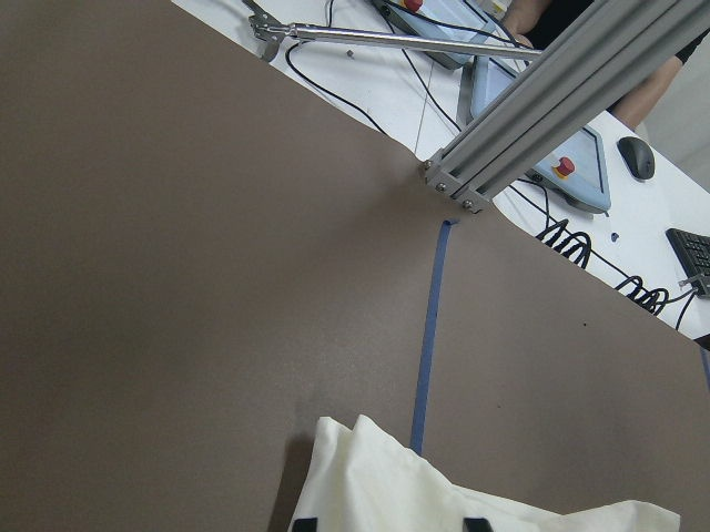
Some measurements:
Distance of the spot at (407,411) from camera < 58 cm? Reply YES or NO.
YES
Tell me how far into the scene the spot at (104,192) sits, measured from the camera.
About 32.0 cm
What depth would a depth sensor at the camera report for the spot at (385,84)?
About 74.3 cm
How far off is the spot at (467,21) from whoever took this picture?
About 91.5 cm
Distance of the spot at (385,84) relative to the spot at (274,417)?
About 56.8 cm
